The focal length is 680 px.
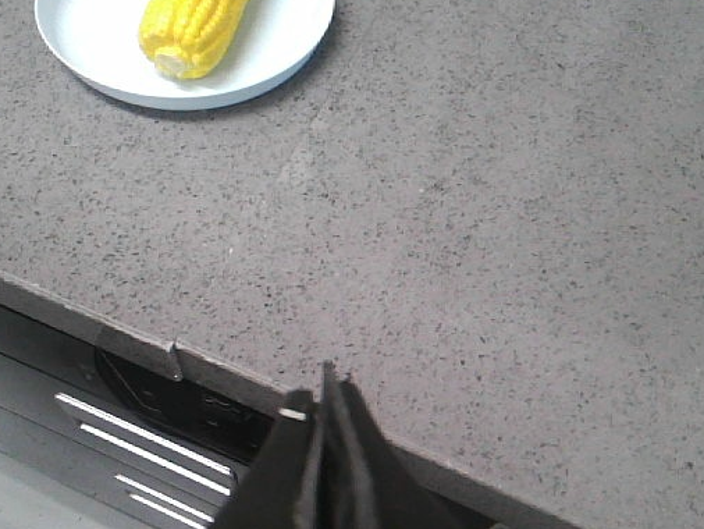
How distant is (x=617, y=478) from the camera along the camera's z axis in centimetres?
30.3

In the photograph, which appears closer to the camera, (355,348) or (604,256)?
(355,348)

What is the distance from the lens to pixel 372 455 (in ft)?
0.29

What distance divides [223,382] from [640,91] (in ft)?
1.02

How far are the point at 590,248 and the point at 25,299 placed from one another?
0.29m

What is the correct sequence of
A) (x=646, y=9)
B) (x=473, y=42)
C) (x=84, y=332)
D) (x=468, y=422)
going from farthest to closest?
(x=646, y=9)
(x=473, y=42)
(x=84, y=332)
(x=468, y=422)

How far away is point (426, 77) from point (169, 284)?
209mm

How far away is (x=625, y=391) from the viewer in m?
0.33

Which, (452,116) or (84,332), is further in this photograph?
(452,116)

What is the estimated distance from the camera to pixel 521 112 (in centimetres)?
41.8

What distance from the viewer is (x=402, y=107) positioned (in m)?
0.41

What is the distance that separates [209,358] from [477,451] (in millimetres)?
126

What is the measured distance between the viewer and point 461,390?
31.8 cm

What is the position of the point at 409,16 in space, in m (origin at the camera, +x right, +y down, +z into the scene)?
(0.038, -0.166, 0.460)

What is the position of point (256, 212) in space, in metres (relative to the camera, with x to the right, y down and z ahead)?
(-0.051, -0.028, 0.361)

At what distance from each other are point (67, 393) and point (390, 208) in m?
0.34

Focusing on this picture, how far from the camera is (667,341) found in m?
0.34

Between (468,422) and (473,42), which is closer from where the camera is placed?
(468,422)

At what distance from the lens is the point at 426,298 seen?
342mm

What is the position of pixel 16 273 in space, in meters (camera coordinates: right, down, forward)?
(-0.164, 0.004, 0.328)

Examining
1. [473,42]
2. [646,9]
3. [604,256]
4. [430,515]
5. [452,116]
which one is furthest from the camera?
[646,9]

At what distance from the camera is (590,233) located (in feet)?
1.23

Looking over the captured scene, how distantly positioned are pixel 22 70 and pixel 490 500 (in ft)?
1.15
